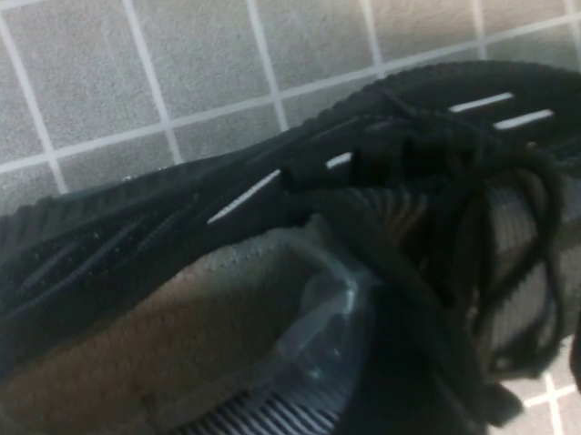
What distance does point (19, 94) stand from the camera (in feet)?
0.586

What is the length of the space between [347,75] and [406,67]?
2.3 cm

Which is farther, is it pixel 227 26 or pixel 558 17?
pixel 558 17

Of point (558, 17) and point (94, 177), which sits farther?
point (558, 17)

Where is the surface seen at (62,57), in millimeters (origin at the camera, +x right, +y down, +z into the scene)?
(-74, -52, 180)

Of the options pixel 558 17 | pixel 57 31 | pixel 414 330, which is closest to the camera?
pixel 414 330

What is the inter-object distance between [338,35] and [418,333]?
133 millimetres

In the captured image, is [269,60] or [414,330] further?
[269,60]

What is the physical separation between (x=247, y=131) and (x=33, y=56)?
7.3 cm

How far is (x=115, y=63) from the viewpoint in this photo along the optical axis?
0.601ft

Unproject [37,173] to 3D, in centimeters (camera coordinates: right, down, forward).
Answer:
(-8.4, -1.5, 18.2)

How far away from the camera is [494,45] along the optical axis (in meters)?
0.209

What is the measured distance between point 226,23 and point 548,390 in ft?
0.633

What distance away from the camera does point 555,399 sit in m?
0.230

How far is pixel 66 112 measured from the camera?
0.597ft

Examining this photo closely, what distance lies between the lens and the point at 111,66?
18.3 centimetres

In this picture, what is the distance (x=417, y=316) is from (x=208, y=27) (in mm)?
131

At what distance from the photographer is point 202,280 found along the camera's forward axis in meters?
0.157

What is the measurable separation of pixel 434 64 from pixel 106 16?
11.6cm

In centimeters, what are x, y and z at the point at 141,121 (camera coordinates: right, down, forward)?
(-5.1, -3.3, 18.7)

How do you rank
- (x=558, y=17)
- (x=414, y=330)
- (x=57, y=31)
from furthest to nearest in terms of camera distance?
(x=558, y=17)
(x=57, y=31)
(x=414, y=330)

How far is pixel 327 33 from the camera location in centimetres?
19.6

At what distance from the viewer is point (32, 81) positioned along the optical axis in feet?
0.587
